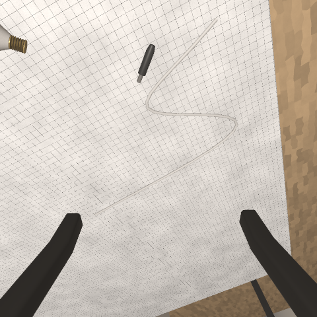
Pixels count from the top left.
The surface at column 69, row 281 closer than the plug near column 146, row 62? Write 1 for yes and 0 for no.
Answer: 0
The surface at column 276, row 130 closer than the surface at column 276, row 232? Write 1 for yes and 0 for no.
Answer: 1
The surface at column 70, row 63 closer than the surface at column 54, row 203? Write 1 for yes and 0 for no.
Answer: 1
The surface at column 178, row 63 closer than the surface at column 7, row 162? Write 1 for yes and 0 for no.
Answer: 1
How far do you reckon the surface at column 54, row 203 is from the plug near column 146, row 62, in centimeters? A rough figure will do.
Answer: 29
Find the real distance, not the image one, between the surface at column 7, row 162 and the surface at column 276, row 232. Measure in centimeters. A rough figure will do.
Answer: 64
In three-dimensional space, how far apart are the surface at column 69, row 281 and the surface at column 178, row 63, in centimeters? A rough figure will do.
Answer: 57
